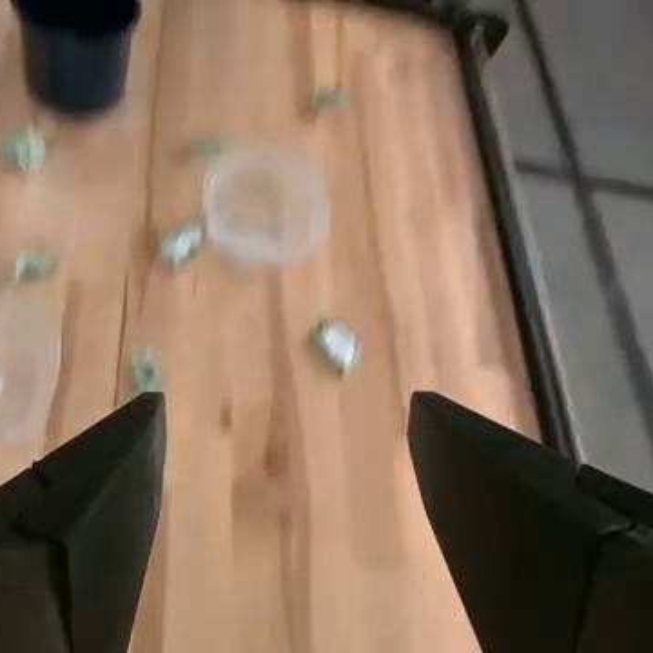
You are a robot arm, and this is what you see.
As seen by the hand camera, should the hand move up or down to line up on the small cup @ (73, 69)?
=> Up
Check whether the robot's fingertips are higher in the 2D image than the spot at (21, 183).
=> No
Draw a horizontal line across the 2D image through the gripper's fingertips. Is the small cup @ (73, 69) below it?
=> No
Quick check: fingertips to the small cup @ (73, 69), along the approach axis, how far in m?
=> 0.416 metres
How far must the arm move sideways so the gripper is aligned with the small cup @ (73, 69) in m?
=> Left 0.148 metres
